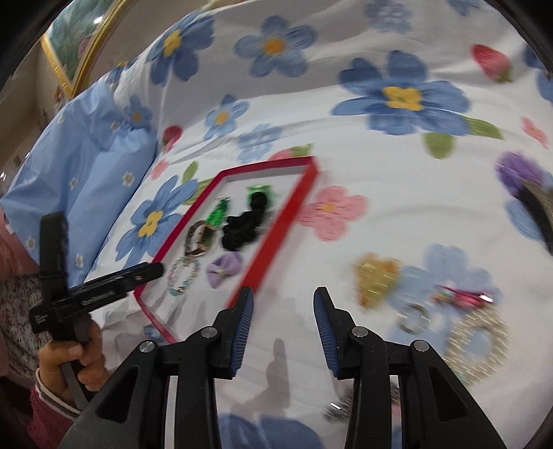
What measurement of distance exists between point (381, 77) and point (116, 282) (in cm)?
54.1

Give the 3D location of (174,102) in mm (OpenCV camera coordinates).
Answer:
(-319, -405, 488)

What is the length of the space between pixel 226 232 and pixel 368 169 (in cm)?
20.6

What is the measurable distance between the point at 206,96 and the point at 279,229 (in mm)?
484

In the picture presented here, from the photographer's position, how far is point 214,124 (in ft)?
1.605

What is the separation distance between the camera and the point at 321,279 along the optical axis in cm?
19.4

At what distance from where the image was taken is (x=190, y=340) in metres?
0.072

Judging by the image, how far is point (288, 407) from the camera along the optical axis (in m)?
0.128

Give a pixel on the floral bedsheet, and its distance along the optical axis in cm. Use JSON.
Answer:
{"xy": [345, 145], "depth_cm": 29.1}

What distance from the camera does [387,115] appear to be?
28.9 centimetres

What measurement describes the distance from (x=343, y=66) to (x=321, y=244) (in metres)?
0.392

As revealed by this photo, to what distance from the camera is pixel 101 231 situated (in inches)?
19.50

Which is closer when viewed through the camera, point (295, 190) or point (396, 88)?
point (295, 190)

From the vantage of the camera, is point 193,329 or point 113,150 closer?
point 193,329

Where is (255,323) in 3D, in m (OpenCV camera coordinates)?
(-0.024, 0.082, 0.191)

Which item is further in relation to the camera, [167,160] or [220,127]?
[167,160]

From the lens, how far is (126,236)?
455mm

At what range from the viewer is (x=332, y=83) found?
1.183ft
